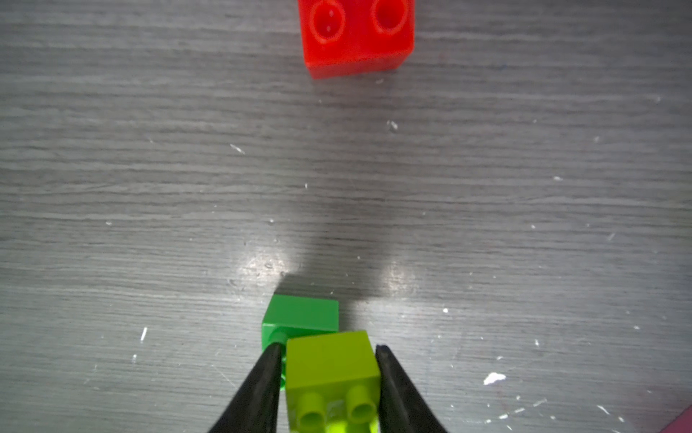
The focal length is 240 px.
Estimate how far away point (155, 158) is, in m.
0.099
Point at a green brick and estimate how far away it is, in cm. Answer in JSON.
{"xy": [301, 313], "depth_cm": 10.4}
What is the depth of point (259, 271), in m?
0.112
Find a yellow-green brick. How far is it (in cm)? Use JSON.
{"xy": [332, 363], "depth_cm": 8.1}
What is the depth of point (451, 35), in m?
0.083
